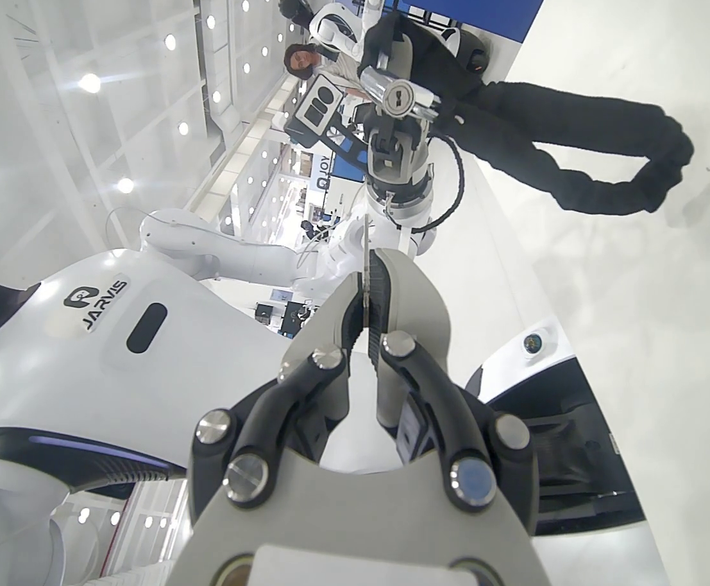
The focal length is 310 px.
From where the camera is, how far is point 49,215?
9.614 ft

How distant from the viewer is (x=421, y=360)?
0.084m

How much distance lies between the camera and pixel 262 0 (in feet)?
15.345

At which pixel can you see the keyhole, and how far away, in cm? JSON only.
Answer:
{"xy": [397, 98], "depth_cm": 17.5}

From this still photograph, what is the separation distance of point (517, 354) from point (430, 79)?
2.431 ft

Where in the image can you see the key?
[366, 266]

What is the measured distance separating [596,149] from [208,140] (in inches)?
226.33

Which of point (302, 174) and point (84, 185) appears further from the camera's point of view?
point (302, 174)

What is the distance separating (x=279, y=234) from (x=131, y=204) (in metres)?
2.317

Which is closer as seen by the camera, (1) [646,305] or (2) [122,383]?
(1) [646,305]

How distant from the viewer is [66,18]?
7.872ft

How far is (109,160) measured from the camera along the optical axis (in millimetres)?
3368

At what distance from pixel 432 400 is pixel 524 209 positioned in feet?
1.527

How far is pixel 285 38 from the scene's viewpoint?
219.29 inches

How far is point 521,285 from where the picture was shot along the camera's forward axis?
54.65 inches

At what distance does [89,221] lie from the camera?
3.369 m

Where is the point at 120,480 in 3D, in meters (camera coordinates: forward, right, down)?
(0.369, -0.289, 0.233)

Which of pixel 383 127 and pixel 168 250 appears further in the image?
pixel 168 250

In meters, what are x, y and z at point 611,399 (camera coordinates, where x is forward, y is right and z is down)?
(0.288, 0.244, 0.101)
